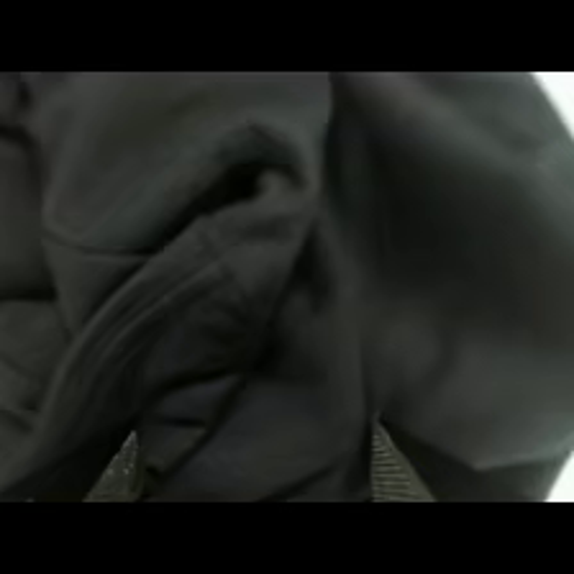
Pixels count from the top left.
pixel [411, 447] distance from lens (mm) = 164
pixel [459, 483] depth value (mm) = 141
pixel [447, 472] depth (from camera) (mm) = 148
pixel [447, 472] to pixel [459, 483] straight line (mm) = 6
